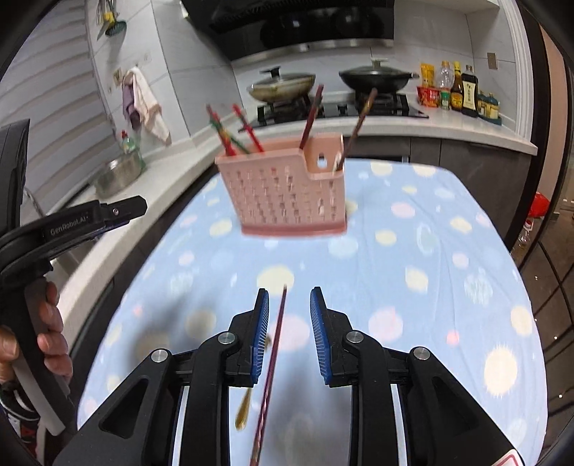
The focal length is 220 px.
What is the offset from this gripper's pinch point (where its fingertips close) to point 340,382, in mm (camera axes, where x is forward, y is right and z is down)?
(-66, 16, 11)

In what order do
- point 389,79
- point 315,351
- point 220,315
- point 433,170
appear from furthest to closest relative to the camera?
point 389,79 → point 433,170 → point 220,315 → point 315,351

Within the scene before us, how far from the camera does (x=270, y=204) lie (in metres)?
0.341

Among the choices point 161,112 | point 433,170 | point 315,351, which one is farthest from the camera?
point 161,112

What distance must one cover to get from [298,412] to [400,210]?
1.149ft

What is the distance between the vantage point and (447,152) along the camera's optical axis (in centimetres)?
58.9

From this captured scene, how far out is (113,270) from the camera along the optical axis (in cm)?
35.9

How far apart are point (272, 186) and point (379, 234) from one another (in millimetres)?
181

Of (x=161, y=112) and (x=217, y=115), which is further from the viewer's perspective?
(x=217, y=115)

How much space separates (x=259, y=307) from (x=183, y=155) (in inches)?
33.24

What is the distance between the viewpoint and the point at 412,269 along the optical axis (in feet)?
0.882

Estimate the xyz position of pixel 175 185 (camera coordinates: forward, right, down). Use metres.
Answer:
(0.546, -0.311, -0.155)

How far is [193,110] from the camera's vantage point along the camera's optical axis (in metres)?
0.754

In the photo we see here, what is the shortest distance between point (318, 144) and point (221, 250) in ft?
0.772

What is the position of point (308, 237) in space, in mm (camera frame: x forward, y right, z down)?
(357, 32, -5)

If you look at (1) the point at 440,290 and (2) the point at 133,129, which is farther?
(2) the point at 133,129

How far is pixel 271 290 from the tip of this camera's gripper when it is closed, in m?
0.169

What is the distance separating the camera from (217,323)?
0.267 m

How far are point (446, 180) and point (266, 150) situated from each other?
40.6cm

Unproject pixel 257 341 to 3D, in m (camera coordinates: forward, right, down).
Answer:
(0.079, -0.012, 0.039)

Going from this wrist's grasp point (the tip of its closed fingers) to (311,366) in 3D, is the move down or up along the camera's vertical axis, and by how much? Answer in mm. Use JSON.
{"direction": "down", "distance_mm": 96}

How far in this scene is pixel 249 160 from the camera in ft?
0.927

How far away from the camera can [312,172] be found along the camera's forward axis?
346 millimetres

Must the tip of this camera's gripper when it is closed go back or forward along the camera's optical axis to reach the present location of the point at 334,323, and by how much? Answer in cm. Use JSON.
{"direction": "back", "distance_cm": 4.2}

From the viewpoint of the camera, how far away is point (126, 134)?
2.472 ft

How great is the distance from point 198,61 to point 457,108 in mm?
1267

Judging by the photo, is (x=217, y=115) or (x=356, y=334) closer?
(x=356, y=334)
